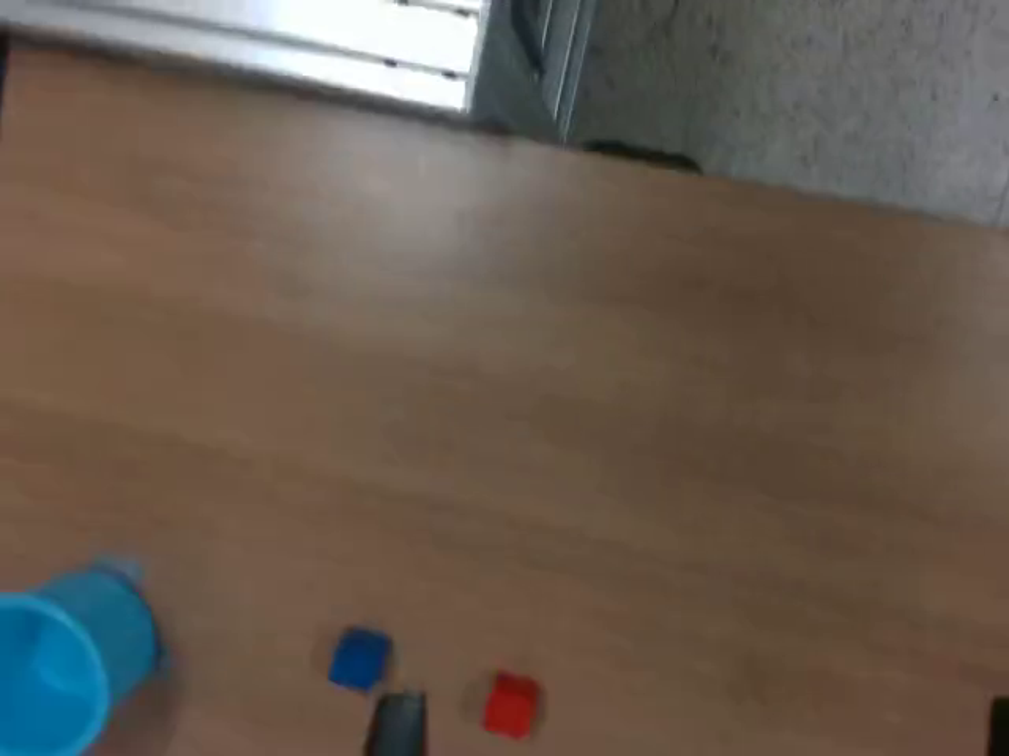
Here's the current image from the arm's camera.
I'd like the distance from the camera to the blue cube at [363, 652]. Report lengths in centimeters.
54.6 cm, roughly.

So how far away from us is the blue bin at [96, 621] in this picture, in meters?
0.528 m.

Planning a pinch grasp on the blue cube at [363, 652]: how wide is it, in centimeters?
I'd estimate 3.3 cm.

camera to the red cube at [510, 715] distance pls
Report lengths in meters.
It's roughly 0.539 m from the lens.

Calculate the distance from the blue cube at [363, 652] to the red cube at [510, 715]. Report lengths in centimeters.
About 8.9 cm, straight-line.

